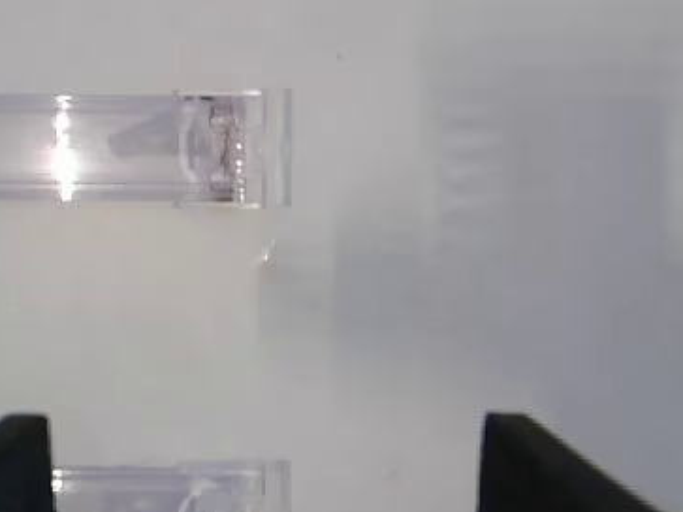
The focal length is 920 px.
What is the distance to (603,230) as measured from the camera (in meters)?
0.304

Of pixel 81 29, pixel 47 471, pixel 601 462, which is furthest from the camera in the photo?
pixel 601 462

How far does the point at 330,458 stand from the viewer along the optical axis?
30.8 centimetres

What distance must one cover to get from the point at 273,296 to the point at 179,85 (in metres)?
0.075

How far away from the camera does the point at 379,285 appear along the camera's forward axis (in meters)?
0.303

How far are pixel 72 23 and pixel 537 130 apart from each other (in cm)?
15.2

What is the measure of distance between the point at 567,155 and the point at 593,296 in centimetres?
4.7

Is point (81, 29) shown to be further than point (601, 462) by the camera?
No

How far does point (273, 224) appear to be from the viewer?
0.299 meters

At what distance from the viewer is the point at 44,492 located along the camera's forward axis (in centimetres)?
11.2

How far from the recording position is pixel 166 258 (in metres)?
0.299

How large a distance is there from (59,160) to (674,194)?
0.648 ft

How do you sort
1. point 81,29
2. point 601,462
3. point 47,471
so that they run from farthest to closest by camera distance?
point 601,462 > point 81,29 > point 47,471

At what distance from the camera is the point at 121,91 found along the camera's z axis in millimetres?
292

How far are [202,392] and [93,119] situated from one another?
0.097 meters

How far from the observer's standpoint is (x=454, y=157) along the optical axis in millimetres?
300

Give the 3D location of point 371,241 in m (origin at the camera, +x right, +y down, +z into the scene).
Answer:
(0.010, -0.005, 0.301)

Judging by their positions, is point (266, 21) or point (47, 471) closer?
point (47, 471)

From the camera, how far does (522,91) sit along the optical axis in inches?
11.75

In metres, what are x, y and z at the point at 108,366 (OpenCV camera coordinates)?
(-0.078, 0.037, 0.302)

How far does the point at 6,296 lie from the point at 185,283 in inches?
2.36

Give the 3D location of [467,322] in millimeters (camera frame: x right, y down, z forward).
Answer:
(41, 22, 305)

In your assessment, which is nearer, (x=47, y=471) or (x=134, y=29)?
(x=47, y=471)
